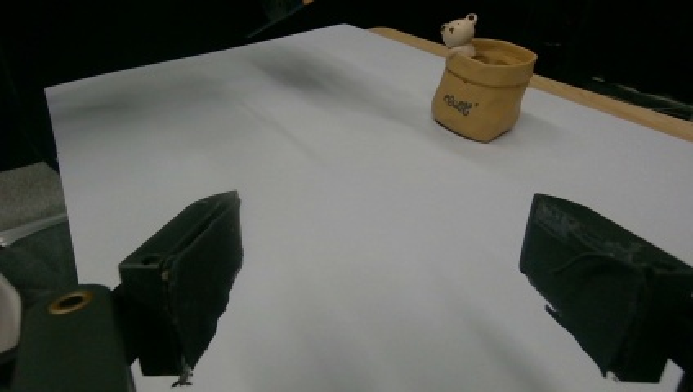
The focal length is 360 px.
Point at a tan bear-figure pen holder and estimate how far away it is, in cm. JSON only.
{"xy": [478, 100], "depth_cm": 32.4}
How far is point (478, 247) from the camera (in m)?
0.245
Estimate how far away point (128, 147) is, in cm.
36.1
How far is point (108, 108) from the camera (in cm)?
43.3
